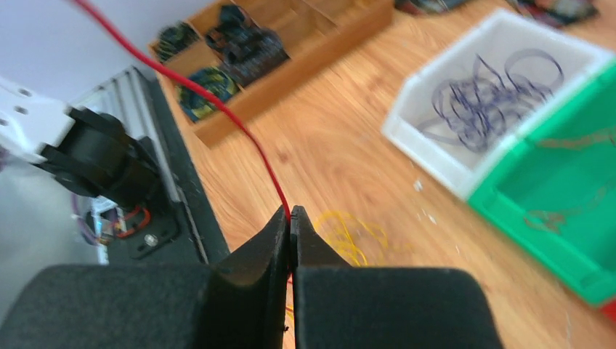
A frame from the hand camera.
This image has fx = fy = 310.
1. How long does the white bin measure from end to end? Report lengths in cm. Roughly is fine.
19
